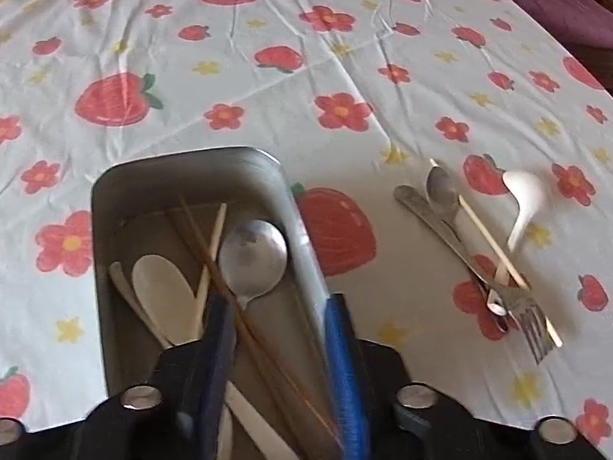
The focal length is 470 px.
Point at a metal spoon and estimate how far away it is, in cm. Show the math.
Position in the image: (254, 258)
Edges: (222, 277), (284, 239)
Apparent size = √((284 − 222)² + (277 − 239)²) = 73 px
Real size ≈ 4.6 cm
Depth = focal length × real size / apparent size = 470 × 4.6 / 73 = 29.6 cm
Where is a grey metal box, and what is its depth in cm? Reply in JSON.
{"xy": [122, 201], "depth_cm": 30.3}
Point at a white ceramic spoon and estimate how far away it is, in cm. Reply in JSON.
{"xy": [523, 197], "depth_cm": 35.0}
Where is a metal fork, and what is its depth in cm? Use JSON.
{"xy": [527, 322], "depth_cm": 28.1}
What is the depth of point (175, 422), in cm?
7.8
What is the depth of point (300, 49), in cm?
48.9
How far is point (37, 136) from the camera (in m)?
0.370
